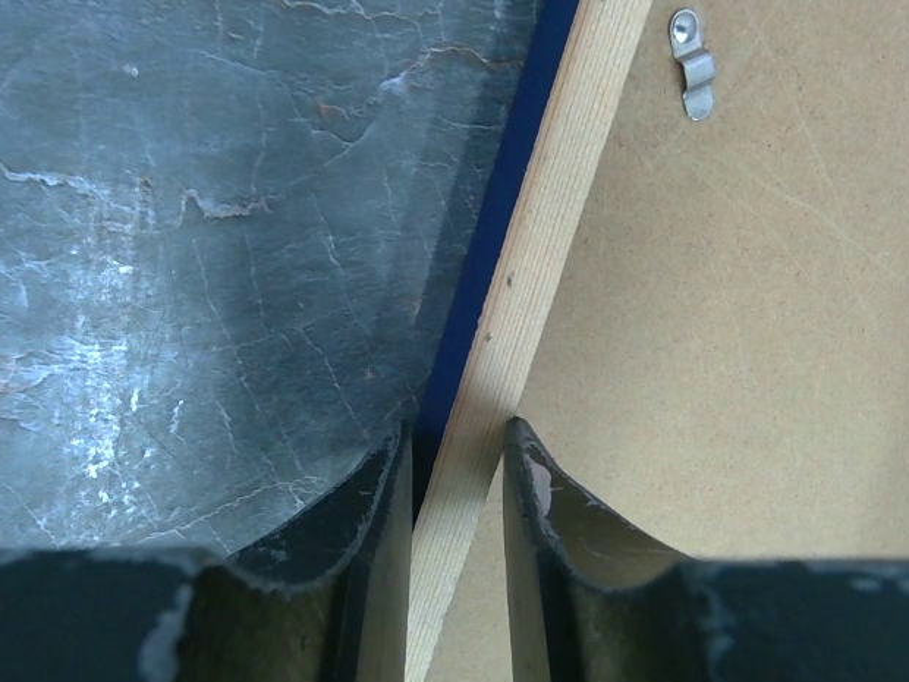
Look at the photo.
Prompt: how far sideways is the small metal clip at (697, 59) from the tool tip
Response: right: 5 cm

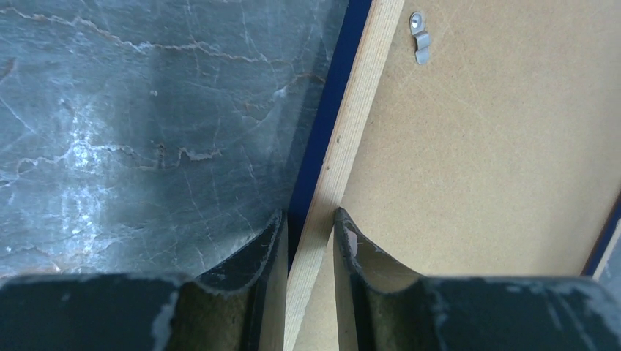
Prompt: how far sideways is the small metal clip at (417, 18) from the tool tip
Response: right: 5 cm

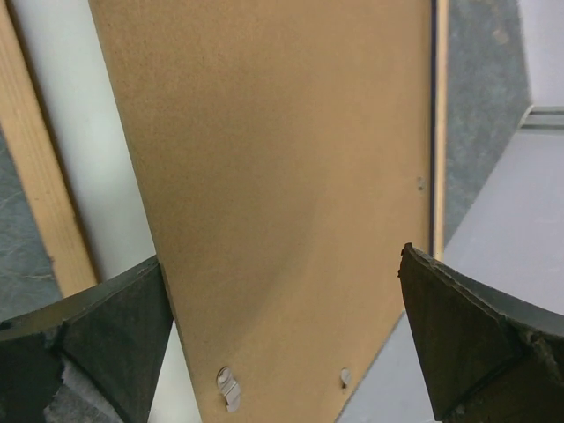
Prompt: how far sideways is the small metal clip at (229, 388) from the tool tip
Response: left: 3 cm

